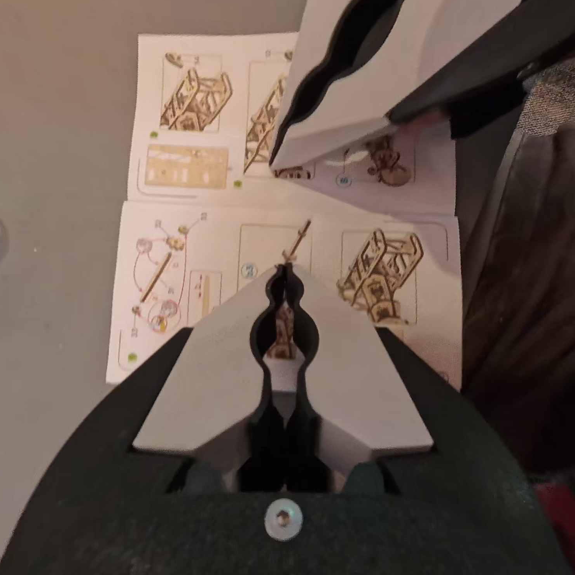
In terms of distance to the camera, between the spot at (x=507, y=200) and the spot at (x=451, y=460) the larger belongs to the spot at (x=507, y=200).
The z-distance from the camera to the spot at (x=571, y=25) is 7.7 centimetres.
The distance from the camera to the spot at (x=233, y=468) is 7.0 centimetres.
